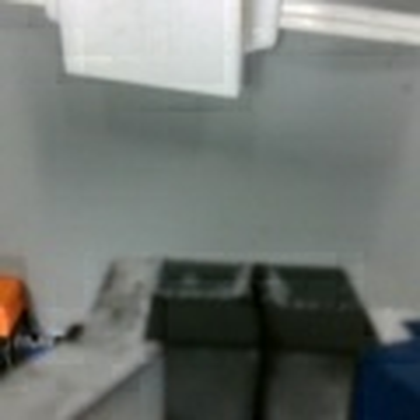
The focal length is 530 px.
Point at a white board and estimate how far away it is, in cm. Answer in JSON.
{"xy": [190, 47], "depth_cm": 12.2}
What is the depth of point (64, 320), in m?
0.202
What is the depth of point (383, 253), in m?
0.178
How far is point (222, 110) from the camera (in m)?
0.156
